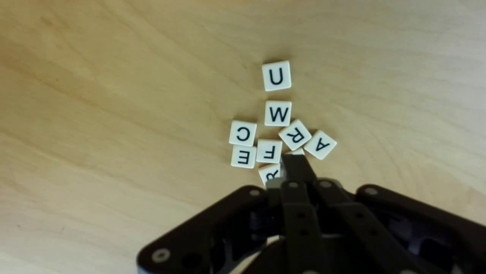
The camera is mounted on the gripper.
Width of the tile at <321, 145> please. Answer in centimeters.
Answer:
1.9 cm
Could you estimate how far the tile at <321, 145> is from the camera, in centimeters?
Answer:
21.3 cm
